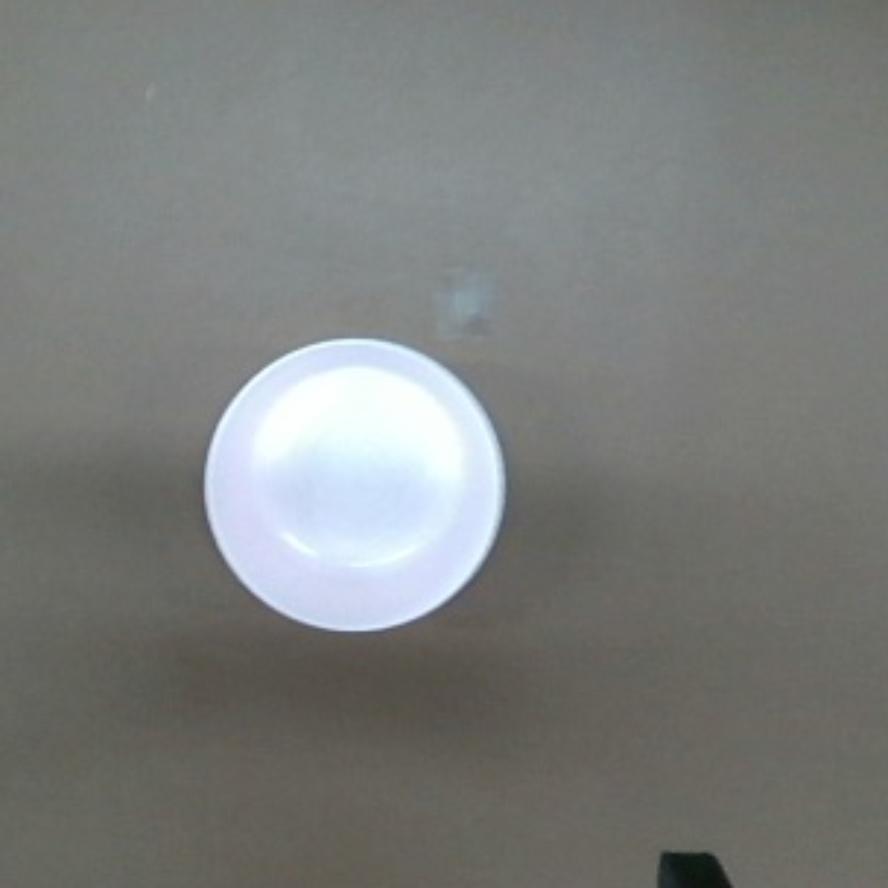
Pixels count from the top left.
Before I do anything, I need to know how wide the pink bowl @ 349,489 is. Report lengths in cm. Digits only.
12.7
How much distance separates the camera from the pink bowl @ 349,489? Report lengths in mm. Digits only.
502
